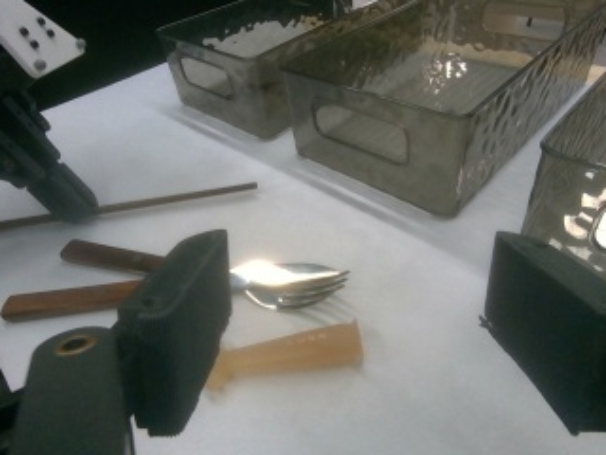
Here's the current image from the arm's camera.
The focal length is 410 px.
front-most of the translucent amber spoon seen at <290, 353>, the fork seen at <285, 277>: the translucent amber spoon
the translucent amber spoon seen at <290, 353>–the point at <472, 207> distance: 162 mm
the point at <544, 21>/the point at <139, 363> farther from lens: the point at <544, 21>
